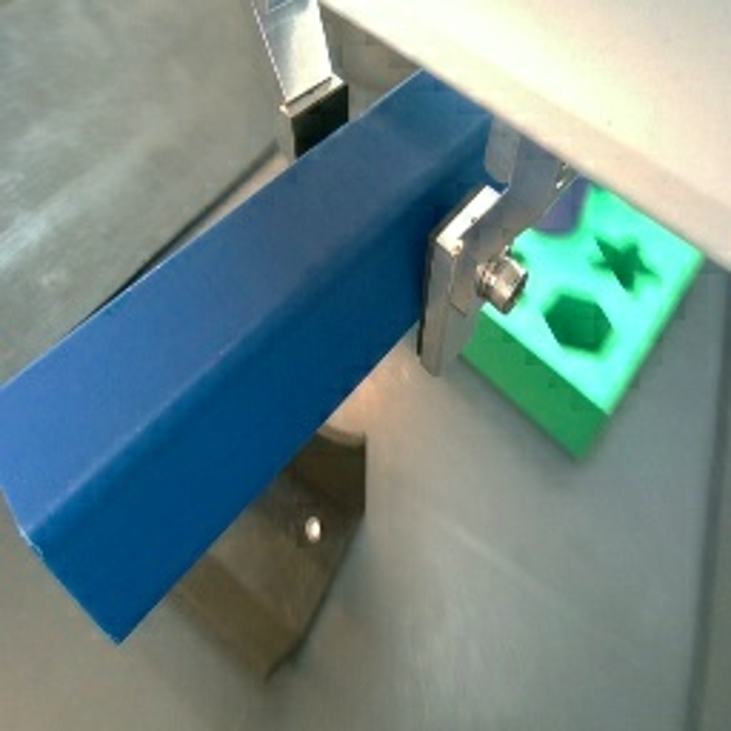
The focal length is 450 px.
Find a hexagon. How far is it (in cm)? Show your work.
Location: (575, 321)
Edges: (546, 314), (610, 330)
Size in the image = sqrt((610 - 546)^2 + (330 - 314)^2) = 66 px
Physical size ≈ 4.8 cm
Depth = focal length * physical size / size in the image = 450 * 4.8 / 66 = 32.7 cm
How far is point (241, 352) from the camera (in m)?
0.09
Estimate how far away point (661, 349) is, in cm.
38.9
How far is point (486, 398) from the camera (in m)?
0.36
